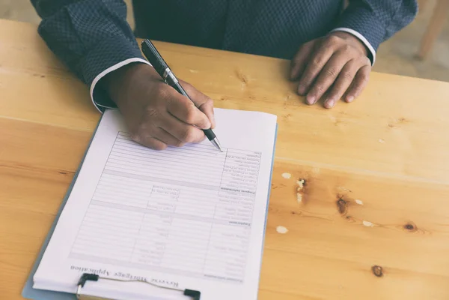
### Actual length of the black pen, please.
I'd put the black pen at 13.2 centimeters.

